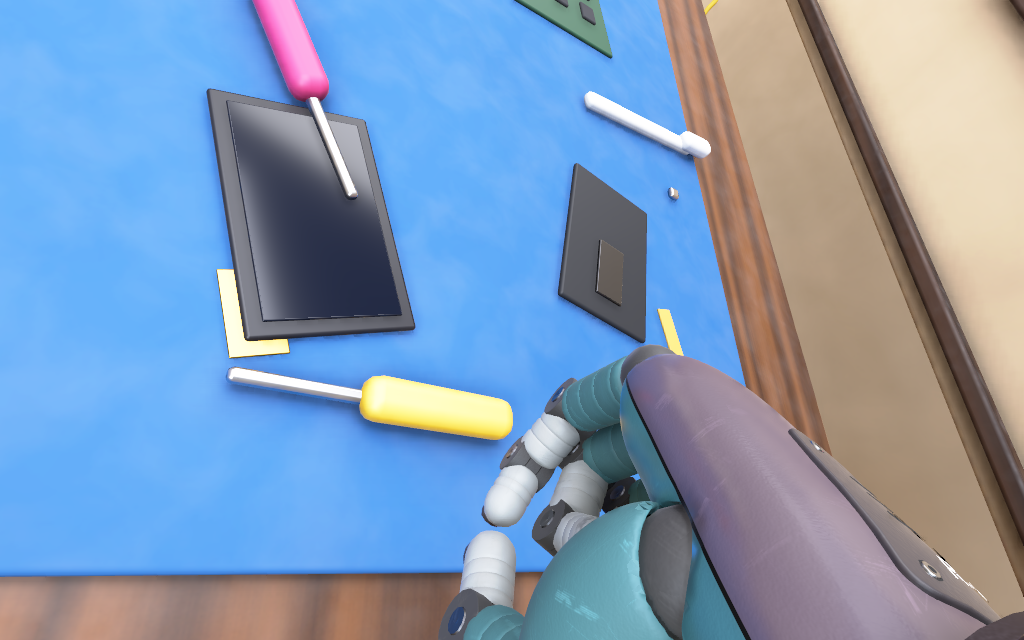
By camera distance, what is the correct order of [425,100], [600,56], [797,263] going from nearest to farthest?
[425,100], [600,56], [797,263]

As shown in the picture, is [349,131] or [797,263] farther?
[797,263]

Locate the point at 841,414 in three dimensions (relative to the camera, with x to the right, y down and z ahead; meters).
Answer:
(0.895, 0.257, 1.454)

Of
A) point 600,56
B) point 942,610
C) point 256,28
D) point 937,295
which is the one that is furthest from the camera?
point 937,295

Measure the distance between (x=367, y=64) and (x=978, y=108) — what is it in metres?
1.040

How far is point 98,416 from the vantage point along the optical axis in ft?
0.756

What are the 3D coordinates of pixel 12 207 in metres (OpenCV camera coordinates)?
(-0.225, -0.051, 0.241)

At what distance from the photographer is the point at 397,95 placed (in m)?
0.414

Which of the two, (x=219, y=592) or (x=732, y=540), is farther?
(x=219, y=592)

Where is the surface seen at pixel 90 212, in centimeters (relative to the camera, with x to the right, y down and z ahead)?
(-20.3, -5.2, 25.9)

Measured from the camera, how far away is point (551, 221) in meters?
0.468

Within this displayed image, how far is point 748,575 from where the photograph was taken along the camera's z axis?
7.5 centimetres

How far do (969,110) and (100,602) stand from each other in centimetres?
126.9

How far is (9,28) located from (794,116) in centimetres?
202.0

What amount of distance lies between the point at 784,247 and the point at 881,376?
50.2cm

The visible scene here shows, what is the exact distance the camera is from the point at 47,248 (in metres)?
0.243

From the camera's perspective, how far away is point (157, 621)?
223 millimetres

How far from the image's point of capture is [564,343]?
16.48 inches

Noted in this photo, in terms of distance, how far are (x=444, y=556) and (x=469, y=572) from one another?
0.158m

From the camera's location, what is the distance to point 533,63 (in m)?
0.549

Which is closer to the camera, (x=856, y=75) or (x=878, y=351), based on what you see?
(x=856, y=75)

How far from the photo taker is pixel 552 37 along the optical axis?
594mm

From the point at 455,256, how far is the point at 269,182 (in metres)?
0.129
